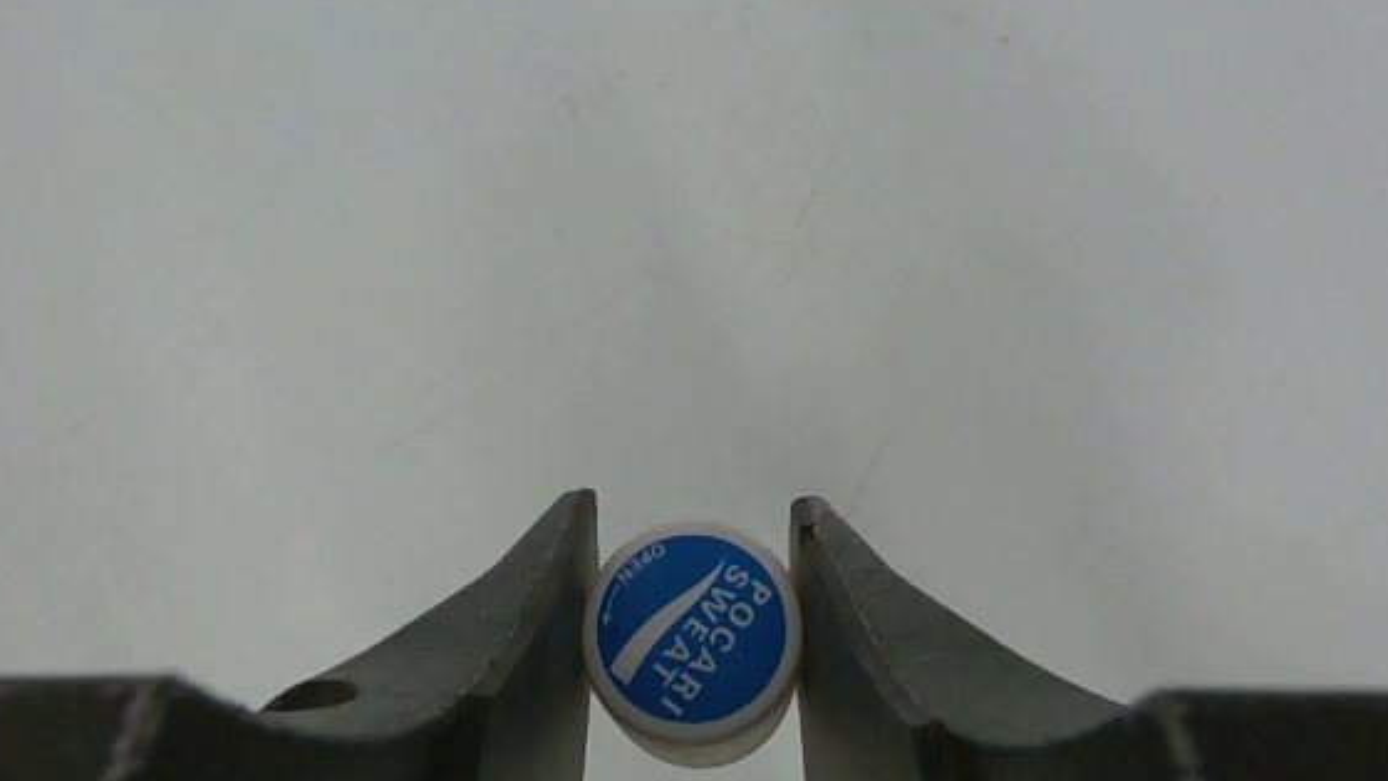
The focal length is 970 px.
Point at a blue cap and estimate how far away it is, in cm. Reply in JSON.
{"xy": [695, 611], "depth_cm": 12.1}
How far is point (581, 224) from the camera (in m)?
0.33
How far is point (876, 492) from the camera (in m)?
0.29
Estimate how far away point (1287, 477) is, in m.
0.27
